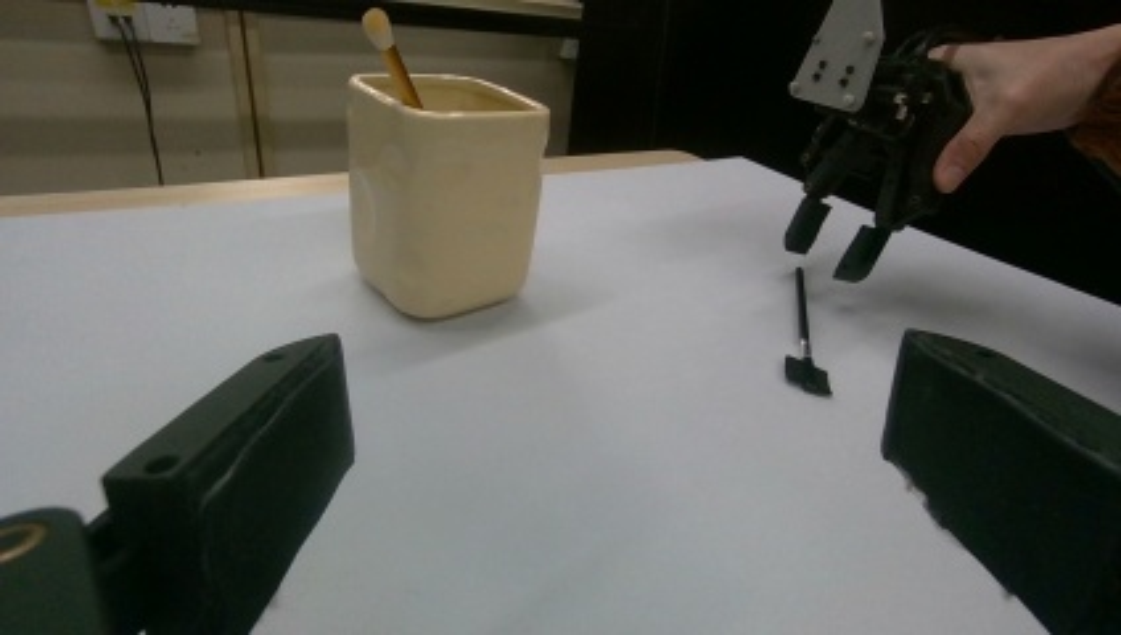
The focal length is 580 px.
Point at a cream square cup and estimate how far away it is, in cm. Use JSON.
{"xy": [445, 160], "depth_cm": 25.7}
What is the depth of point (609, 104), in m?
1.493
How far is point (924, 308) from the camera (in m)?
0.417
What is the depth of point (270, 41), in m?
1.284
